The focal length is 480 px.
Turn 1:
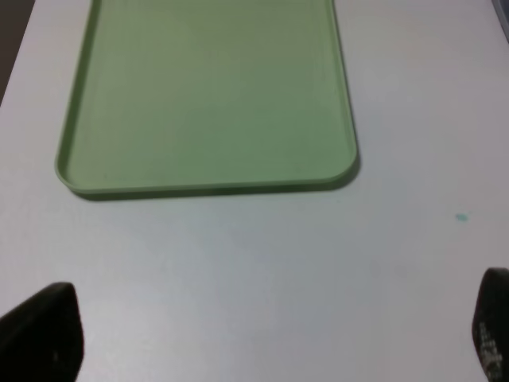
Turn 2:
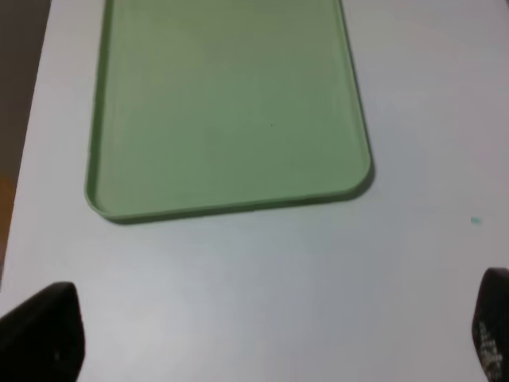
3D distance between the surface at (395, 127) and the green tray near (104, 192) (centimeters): 29
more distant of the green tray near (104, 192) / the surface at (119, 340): green tray near (104, 192)
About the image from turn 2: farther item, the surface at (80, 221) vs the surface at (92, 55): surface at (92, 55)
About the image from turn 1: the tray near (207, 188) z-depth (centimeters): 42
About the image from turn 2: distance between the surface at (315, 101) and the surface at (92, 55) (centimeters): 26
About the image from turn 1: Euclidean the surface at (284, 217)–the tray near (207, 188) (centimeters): 7
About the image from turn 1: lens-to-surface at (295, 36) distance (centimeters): 52
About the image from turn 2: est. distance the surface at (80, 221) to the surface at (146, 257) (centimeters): 8
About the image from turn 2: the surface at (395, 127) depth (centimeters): 47
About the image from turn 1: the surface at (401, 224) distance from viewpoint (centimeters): 40
